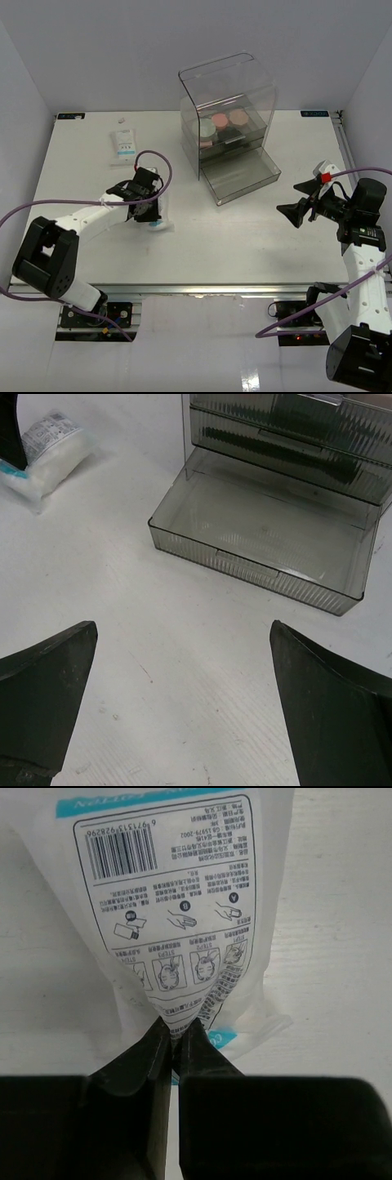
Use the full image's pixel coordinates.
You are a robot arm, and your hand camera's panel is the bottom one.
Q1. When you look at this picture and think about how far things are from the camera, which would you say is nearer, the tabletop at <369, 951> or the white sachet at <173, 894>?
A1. the white sachet

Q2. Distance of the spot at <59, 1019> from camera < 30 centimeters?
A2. yes

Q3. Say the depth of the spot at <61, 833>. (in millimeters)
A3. 98 millimeters

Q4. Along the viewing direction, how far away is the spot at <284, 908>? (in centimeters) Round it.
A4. 17 centimeters

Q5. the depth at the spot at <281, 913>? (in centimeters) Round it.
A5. 17 centimeters

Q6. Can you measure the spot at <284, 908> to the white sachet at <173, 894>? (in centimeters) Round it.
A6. 8 centimeters

